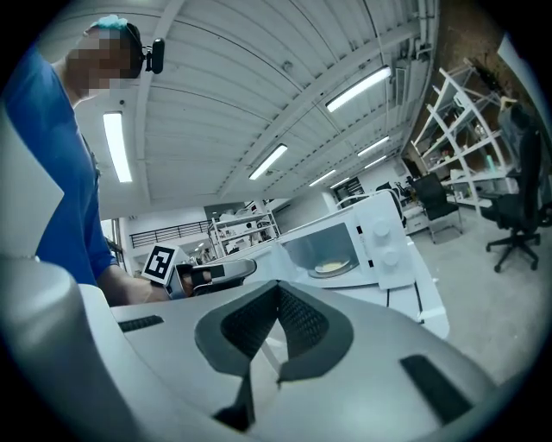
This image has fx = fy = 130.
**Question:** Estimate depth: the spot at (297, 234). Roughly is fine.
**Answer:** 18 inches.

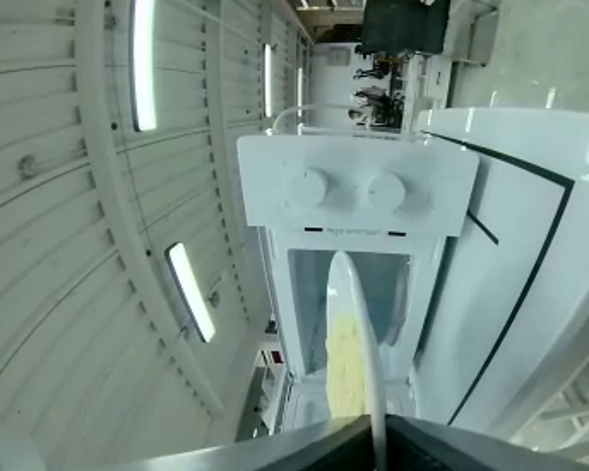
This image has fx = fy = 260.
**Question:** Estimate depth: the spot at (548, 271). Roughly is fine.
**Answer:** 5 inches.

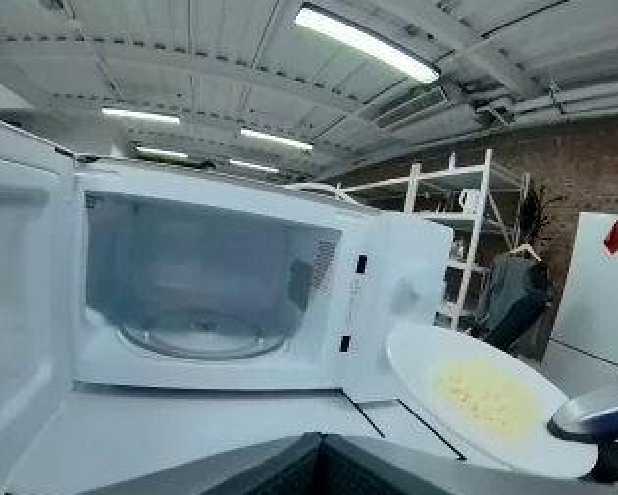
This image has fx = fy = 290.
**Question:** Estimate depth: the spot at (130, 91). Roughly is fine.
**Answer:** 146 inches.

